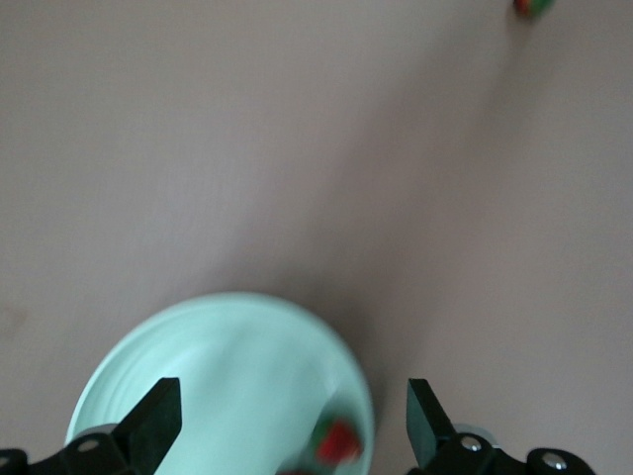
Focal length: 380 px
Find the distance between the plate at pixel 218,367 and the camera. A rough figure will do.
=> Approximately 27 cm.
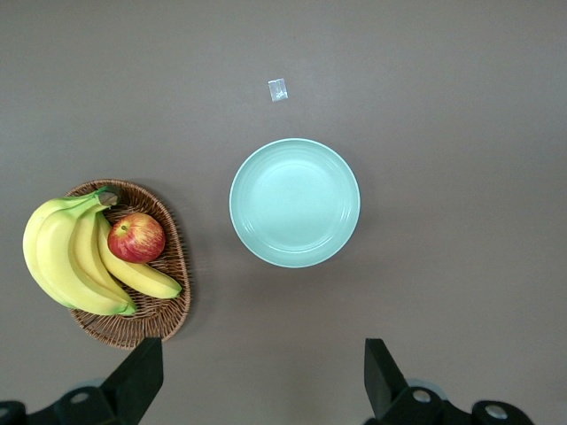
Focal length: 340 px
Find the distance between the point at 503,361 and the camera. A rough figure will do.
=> Approximately 59 cm.
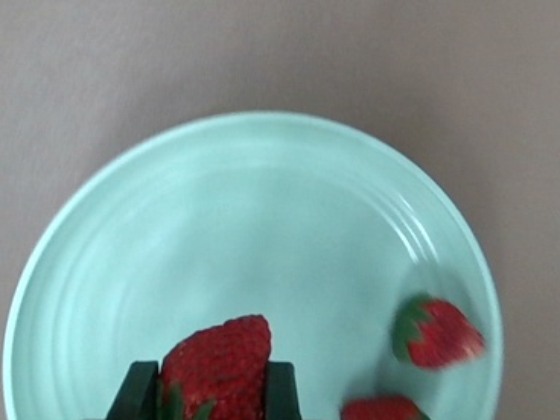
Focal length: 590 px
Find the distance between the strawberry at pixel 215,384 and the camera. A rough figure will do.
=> Approximately 14 cm.
